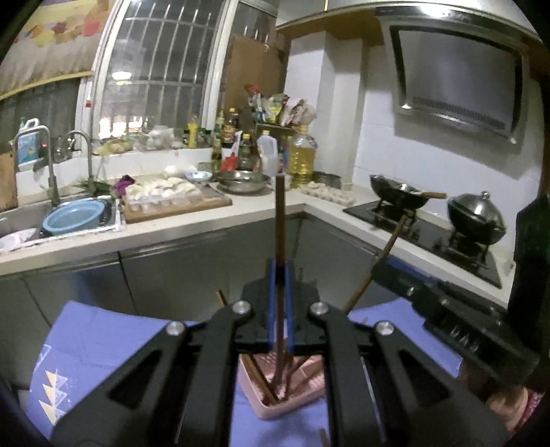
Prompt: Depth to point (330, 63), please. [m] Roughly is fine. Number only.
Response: 1.04

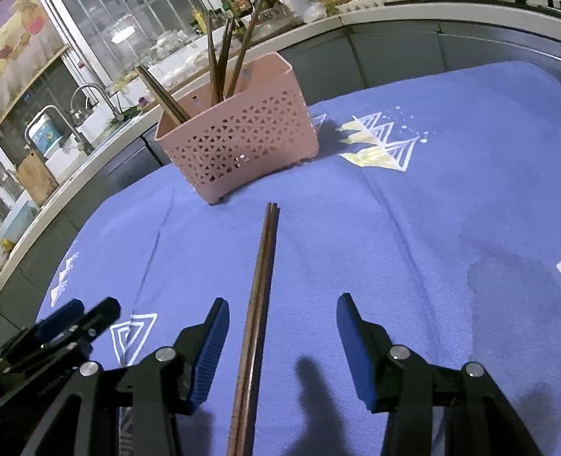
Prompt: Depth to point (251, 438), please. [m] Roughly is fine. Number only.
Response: 0.13

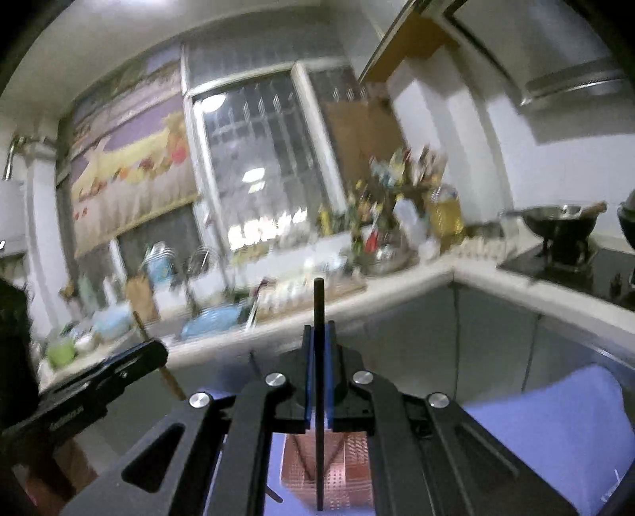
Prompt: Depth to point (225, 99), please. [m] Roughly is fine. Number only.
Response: 1.19

